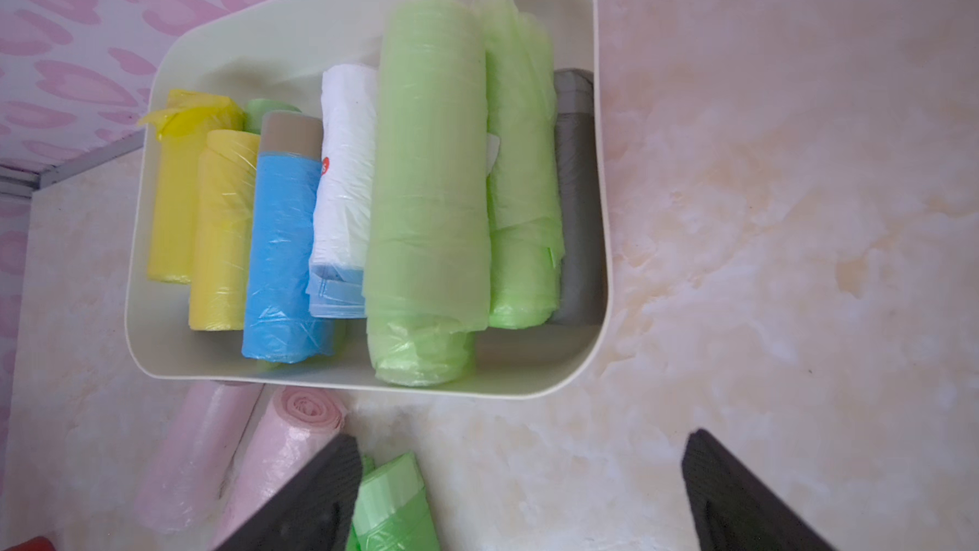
<question>How do I get my jaws over to the green roll at (520,66)? Need all three directions. Measure in metres.</question>
<answer>right by 0.002 meters, then up by 0.080 meters, then forward by 0.144 meters</answer>
